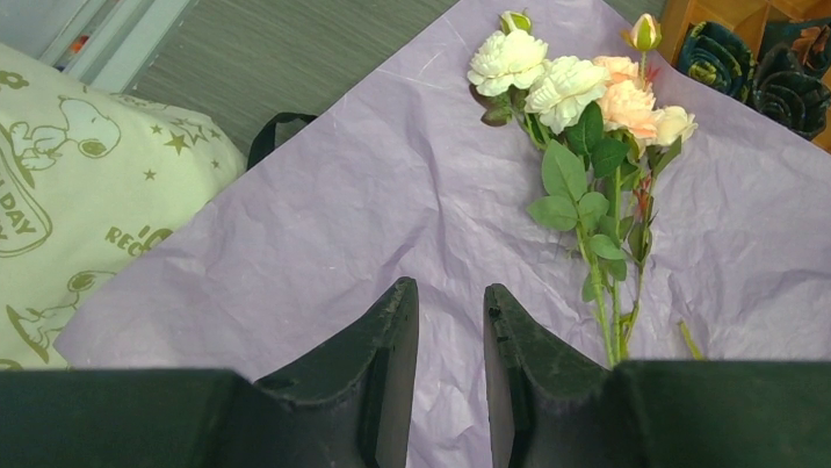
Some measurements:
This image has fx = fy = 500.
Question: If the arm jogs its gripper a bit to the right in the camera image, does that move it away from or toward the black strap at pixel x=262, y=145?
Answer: away from

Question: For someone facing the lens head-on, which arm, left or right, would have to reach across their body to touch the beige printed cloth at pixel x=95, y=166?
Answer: left

